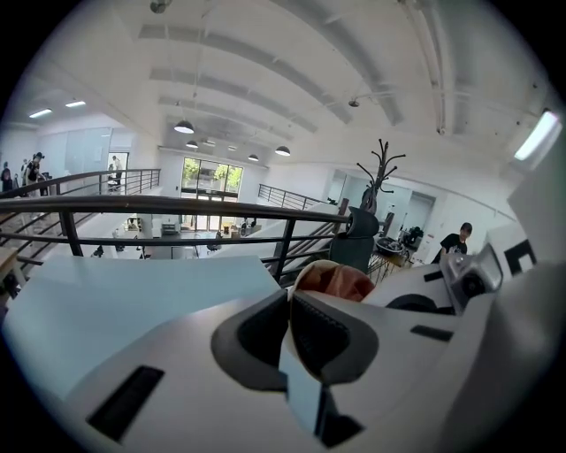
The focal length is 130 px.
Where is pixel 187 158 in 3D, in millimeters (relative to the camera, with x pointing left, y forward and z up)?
(5107, 5602, 3465)

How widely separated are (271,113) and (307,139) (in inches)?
74.98

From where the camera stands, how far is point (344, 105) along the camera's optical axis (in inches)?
108.12

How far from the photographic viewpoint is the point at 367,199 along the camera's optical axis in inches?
36.79

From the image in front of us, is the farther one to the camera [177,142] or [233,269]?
[177,142]

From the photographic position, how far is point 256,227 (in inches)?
276.56

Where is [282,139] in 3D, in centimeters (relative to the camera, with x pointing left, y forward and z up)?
(14.0, 547.1, 392.0)

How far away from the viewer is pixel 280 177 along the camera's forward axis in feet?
21.63

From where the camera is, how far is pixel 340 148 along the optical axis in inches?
155.55

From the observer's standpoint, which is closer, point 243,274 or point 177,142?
point 243,274

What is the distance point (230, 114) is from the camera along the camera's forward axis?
3859 mm

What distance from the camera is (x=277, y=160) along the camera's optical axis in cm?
664.3

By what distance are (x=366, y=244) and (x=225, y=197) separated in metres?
7.75

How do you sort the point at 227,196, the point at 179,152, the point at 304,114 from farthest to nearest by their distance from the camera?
the point at 227,196
the point at 179,152
the point at 304,114

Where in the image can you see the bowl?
(309,269)

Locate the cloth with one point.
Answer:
[342, 282]

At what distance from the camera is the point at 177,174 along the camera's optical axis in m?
5.57

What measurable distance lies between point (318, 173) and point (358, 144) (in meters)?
1.75

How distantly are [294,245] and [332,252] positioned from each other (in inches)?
107.92
